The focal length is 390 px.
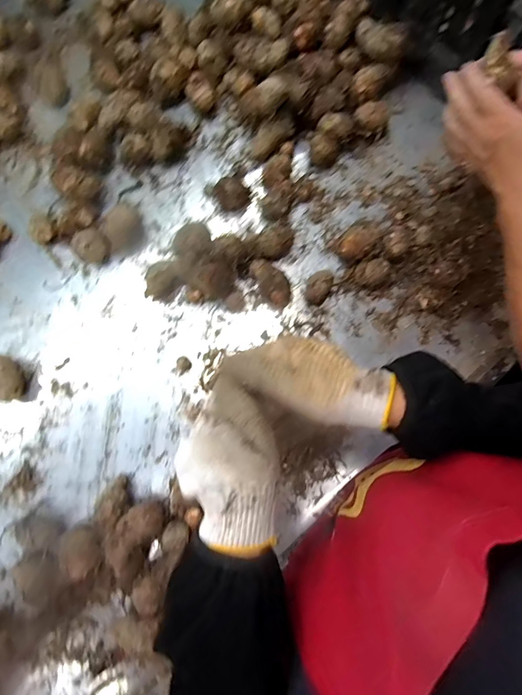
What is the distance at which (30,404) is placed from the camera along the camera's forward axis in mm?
523

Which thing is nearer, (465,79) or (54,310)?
(465,79)

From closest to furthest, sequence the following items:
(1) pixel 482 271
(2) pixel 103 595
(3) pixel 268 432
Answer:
(3) pixel 268 432
(2) pixel 103 595
(1) pixel 482 271

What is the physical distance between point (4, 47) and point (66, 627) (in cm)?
82.5

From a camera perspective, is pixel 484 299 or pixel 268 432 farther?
pixel 484 299

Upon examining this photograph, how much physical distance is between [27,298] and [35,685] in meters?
0.476

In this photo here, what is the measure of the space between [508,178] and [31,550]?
0.665 meters

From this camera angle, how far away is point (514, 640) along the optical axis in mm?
181

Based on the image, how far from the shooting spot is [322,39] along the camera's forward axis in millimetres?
564

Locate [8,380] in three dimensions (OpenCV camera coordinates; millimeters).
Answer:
(-321, 42, 493)

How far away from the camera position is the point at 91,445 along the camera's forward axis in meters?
0.508

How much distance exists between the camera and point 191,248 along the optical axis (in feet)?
1.679

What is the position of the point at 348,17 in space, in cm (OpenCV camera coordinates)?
(12.6, -47.8, 56.1)

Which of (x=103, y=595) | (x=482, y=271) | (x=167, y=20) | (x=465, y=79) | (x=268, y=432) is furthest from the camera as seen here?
(x=167, y=20)

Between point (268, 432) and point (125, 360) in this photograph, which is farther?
point (125, 360)

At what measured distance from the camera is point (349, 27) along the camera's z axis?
1.859 ft

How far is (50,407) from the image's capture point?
1.696ft

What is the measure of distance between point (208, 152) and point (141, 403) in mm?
397

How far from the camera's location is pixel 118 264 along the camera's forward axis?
559 mm

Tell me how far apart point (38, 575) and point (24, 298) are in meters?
0.356

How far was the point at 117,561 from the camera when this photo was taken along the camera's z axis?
429 millimetres

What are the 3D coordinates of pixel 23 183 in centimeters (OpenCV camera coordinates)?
(-35.5, -24.5, 58.0)

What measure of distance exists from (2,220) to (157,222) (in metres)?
0.225
